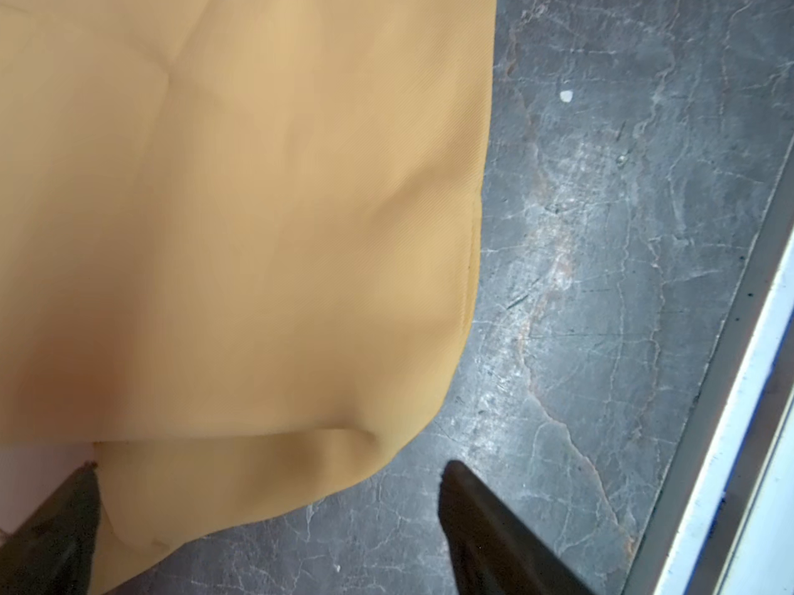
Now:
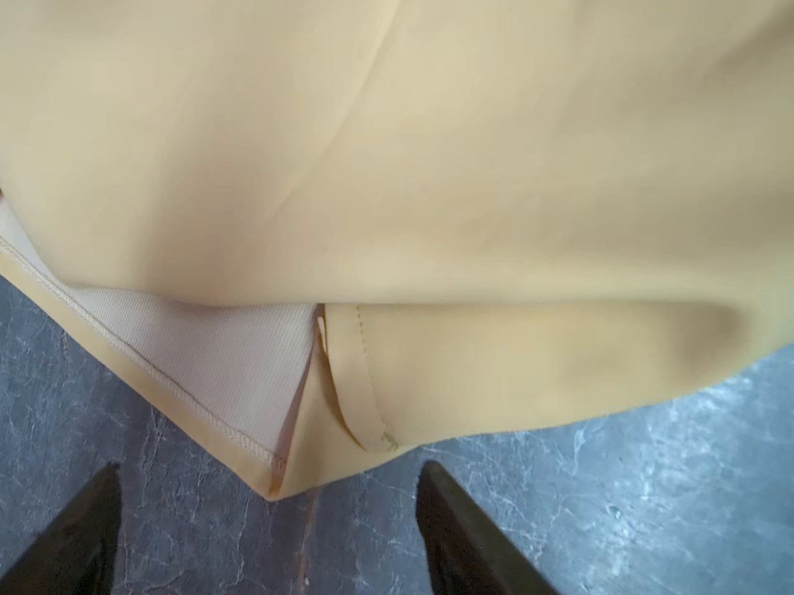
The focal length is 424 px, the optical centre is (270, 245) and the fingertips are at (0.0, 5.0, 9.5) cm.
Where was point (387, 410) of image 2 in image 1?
[150, 523]
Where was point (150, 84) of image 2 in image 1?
out of view
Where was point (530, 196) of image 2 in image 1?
[245, 332]
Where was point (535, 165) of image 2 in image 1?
[252, 301]
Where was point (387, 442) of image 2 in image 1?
[158, 546]
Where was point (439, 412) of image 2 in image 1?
[187, 519]
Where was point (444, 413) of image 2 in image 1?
[191, 519]
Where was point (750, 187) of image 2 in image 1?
[384, 324]
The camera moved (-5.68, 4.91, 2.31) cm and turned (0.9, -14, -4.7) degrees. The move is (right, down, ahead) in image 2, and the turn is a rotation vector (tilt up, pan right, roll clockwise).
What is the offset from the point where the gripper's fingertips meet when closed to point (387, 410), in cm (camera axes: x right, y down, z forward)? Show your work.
Match in image 1: (150, 523)
Lens distortion: small
Without the rotation = (150, 523) rotated by (-0.9, 14, 4.7) degrees = (234, 514)
Disparity in x = 234 - 387 = -153 px
Pixels from centre = 234 - 270 = -36 px
Depth = (focal length * move right - pixels from centre * move ahead) / disparity = (424 * (-5.68) - (-36) * 2.31) / (-153) = (-2408.32 - (-83.16)) / (-153) = -2325.16 / (-153) = 15.2 cm
Right of the camera ~ 4.2 cm
Down from the camera ~ 5.5 cm
Offset = (right, down, depth) - fingertips = (4.2, 5.5, 15.2) - (0.0, 5.0, 9.5) = (4.2, 0.5, 5.7) cm
Between the fingers? no
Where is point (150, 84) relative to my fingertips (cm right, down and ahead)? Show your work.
Match in image 1: out of view, so can't triangulate
Depth by eye ~ 20.2 cm
Right of the camera ~ -5.7 cm
Down from the camera ~ -7.2 cm
Offset = (right, down, depth) - fingertips = (-5.7, -7.2, 20.2) - (0.0, 5.0, 9.5) = (-5.7, -12.2, 10.7) cm
Between the fingers? no
